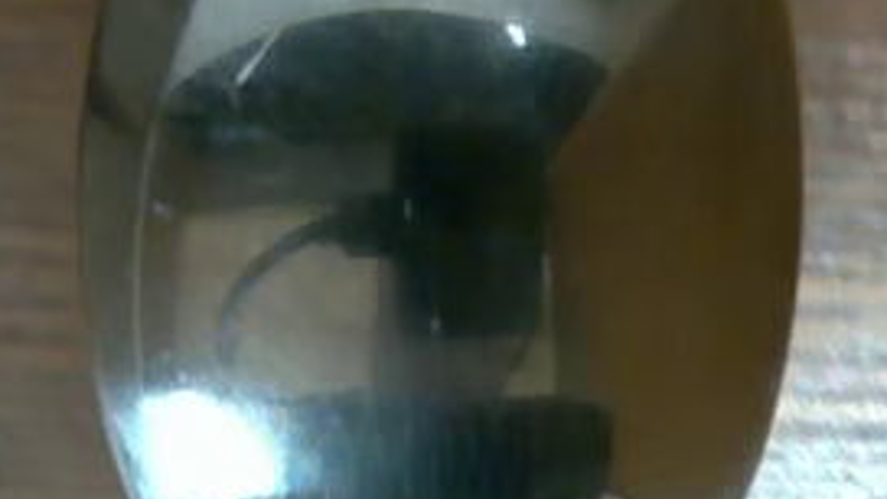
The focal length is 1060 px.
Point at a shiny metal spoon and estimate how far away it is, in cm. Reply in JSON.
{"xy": [441, 122], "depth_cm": 7.1}
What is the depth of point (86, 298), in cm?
7.8
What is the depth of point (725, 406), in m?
0.08
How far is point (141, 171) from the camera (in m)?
0.07
